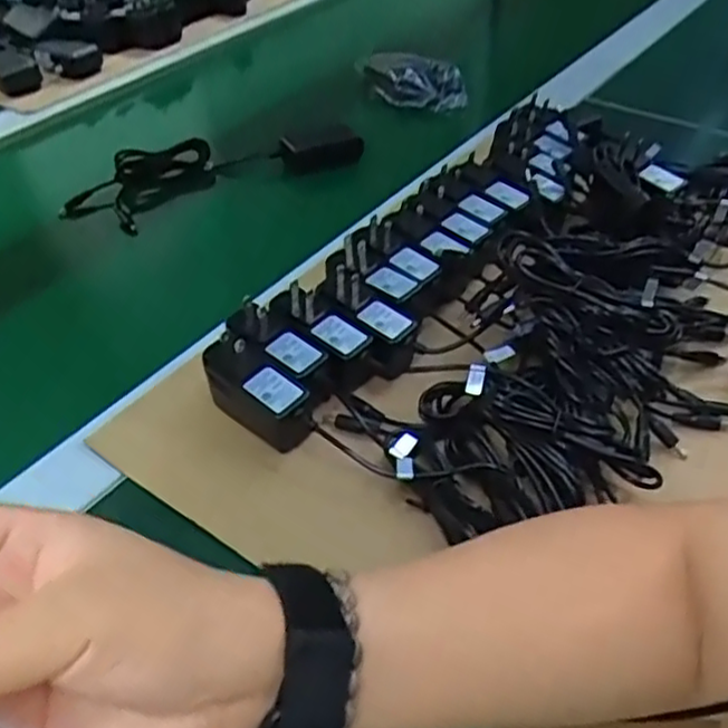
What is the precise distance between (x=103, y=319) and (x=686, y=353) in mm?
823

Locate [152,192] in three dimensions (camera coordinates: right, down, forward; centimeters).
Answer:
(-20.6, -16.7, 74.1)

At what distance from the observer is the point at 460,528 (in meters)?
0.389

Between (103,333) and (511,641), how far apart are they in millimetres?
936

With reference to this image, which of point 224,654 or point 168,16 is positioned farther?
point 168,16

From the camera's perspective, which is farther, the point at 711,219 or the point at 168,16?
the point at 168,16

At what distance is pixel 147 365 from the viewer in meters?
1.083

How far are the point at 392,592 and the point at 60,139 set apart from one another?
0.924 meters

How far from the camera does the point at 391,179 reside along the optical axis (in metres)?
0.968

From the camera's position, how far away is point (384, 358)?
1.537 feet

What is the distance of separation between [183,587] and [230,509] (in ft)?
0.668

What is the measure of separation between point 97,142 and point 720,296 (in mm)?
818

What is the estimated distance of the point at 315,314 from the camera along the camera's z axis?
481mm

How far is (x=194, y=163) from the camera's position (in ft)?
2.424

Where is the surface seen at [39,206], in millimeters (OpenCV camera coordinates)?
(-445, -217, 1042)

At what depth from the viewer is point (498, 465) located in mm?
420

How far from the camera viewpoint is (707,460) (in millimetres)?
445

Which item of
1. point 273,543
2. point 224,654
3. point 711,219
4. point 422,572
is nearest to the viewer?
point 224,654

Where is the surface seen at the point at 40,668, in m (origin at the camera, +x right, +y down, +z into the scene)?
(-0.088, 0.083, 0.207)

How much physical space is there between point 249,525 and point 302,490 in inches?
1.41

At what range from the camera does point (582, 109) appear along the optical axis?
838 millimetres

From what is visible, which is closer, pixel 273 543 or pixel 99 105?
pixel 273 543

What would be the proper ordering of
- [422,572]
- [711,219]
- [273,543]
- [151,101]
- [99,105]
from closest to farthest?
[422,572]
[273,543]
[711,219]
[99,105]
[151,101]
